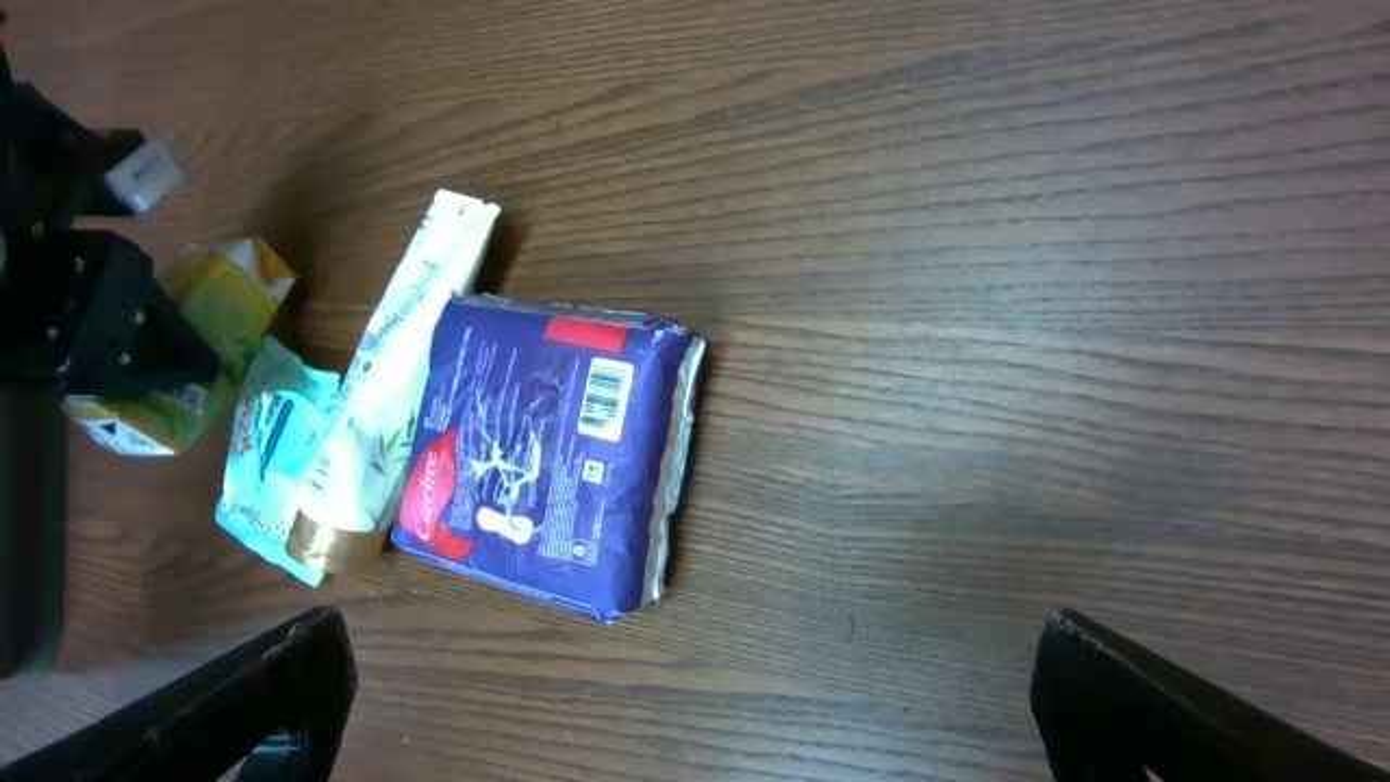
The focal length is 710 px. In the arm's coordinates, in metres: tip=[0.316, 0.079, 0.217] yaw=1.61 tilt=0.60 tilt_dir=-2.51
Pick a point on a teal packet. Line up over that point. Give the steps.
Teal packet: at (287, 389)
Where the gripper would land: (874, 496)
Error right in the picture ~ -0.323 m
Error up in the picture ~ 0.049 m
Picture right, in the arm's axes = (cos(yaw), sin(yaw)) = (cos(1.61), sin(1.61)) = (-0.039, 0.999)
Picture up, in the arm's axes = (-sin(yaw), cos(yaw)) = (-0.999, -0.039)
Move = error right * picture right + error up * picture up = -0.323 * (-0.039, 0.999) + 0.049 * (-0.999, -0.039) = (-0.036, -0.325) m
New position = tip + move = (0.316, 0.079) + (-0.036, -0.325) = (0.280, -0.246) m
Distance to move = sqrt((-0.036)**2 + (-0.325)**2) = 0.327 m
Lined up already (within 0.02 m)? 0.327 >= 0.02, so no
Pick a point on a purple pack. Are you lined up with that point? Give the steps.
Purple pack: at (557, 402)
Where the gripper would land: (874, 496)
Error right in the picture ~ -0.125 m
Error up in the picture ~ 0.040 m
Picture right, in the arm's axes = (cos(yaw), sin(yaw)) = (cos(1.61), sin(1.61)) = (-0.039, 0.999)
Picture up, in the arm's axes = (-sin(yaw), cos(yaw)) = (-0.999, -0.039)
Move = error right * picture right + error up * picture up = -0.125 * (-0.039, 0.999) + 0.040 * (-0.999, -0.039) = (-0.035, -0.126) m
New position = tip + move = (0.316, 0.079) + (-0.035, -0.126) = (0.281, -0.047) m
Distance to move = sqrt((-0.035)**2 + (-0.126)**2) = 0.131 m
Lined up (within 0.02 m)? 0.131 >= 0.02, so no
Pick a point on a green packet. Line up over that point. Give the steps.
Green packet: at (229, 281)
Where the gripper would land: (874, 496)
Error right in the picture ~ -0.348 m
Error up in the picture ~ 0.110 m
Picture right, in the arm's axes = (cos(yaw), sin(yaw)) = (cos(1.61), sin(1.61)) = (-0.039, 0.999)
Picture up, in the arm's axes = (-sin(yaw), cos(yaw)) = (-0.999, -0.039)
Move = error right * picture right + error up * picture up = -0.348 * (-0.039, 0.999) + 0.110 * (-0.999, -0.039) = (-0.096, -0.352) m
New position = tip + move = (0.316, 0.079) + (-0.096, -0.352) = (0.220, -0.273) m
Distance to move = sqrt((-0.096)**2 + (-0.352)**2) = 0.365 m
Lined up already (within 0.02 m)? 0.365 >= 0.02, so no
